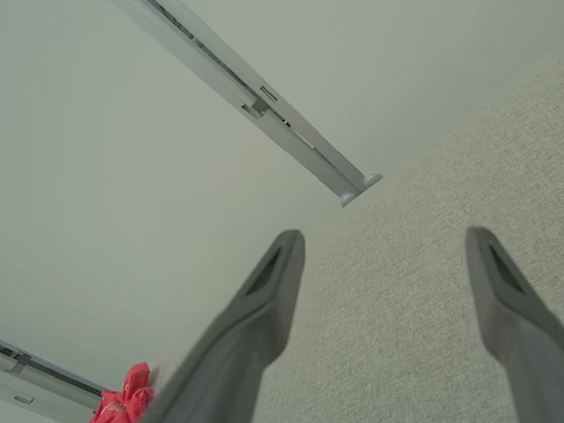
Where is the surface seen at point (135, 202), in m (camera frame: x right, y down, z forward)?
(-0.304, -0.017, 0.942)

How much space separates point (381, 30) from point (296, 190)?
14.10 inches

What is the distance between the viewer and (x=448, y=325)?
232mm

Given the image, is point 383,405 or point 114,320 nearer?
point 383,405

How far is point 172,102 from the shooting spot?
0.797 m

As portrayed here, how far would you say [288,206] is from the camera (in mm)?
892

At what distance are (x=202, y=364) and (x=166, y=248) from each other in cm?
96.8

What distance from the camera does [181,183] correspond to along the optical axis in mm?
898

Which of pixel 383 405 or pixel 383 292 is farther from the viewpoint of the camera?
pixel 383 292

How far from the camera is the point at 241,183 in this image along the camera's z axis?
0.878 m

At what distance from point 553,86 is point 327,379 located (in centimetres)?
29.8

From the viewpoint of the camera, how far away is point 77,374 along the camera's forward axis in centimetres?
132.9

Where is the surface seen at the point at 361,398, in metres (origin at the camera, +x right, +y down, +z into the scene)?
(0.050, 0.120, 0.253)

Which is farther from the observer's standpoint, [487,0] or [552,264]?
[487,0]

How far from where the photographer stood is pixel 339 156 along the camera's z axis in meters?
0.804

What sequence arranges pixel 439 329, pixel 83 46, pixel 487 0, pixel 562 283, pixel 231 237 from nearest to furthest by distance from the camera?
pixel 562 283 → pixel 439 329 → pixel 487 0 → pixel 83 46 → pixel 231 237

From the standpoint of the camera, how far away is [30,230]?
1.024 meters

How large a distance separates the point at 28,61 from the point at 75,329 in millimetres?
720

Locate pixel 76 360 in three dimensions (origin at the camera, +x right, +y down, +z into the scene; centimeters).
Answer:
(-57.6, 42.9, 129.2)

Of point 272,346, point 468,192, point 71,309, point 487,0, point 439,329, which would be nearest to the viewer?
point 272,346

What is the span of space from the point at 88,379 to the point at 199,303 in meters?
0.510

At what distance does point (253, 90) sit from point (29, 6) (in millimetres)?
375

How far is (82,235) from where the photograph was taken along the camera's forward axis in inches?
39.92
